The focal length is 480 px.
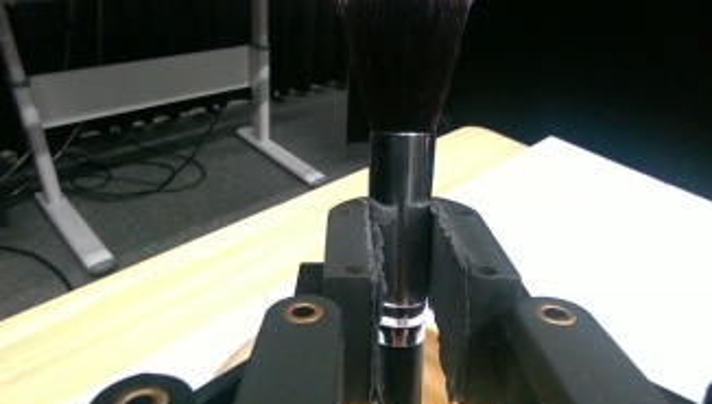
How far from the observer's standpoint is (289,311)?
0.07 meters

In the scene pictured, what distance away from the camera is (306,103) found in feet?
7.54

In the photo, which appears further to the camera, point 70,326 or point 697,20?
point 697,20

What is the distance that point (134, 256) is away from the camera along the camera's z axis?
4.394 ft

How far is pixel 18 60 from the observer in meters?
1.24

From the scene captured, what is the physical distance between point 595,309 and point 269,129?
72.88 inches

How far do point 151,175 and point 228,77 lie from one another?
44.5 cm

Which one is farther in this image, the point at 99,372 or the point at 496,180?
the point at 496,180

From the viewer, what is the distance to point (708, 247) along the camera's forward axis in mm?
386

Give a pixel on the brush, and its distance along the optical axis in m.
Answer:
(402, 112), 0.091 m

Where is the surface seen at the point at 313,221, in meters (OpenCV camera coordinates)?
(-0.036, 0.017, 0.405)

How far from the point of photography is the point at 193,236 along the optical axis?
4.692ft

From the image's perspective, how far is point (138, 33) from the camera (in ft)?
4.96

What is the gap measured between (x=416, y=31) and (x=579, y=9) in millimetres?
919

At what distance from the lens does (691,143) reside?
0.71 meters

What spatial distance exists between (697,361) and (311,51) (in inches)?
86.48

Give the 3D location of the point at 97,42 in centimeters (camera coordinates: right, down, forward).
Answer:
(-78.7, -48.5, 144.5)

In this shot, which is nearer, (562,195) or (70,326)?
(70,326)
